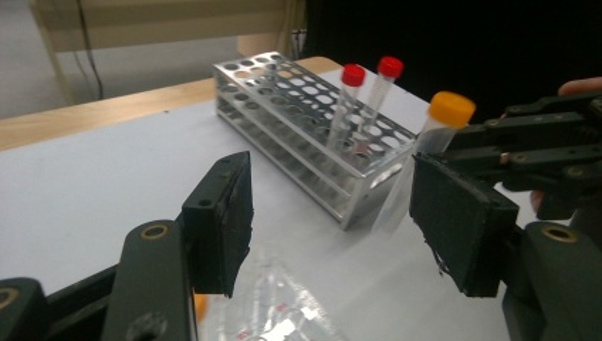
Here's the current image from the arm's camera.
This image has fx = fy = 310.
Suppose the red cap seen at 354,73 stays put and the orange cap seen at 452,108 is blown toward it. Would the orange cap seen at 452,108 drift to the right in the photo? no
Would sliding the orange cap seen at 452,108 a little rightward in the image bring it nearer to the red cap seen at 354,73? no
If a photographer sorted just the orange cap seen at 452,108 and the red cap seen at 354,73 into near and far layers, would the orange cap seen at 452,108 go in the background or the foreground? the foreground
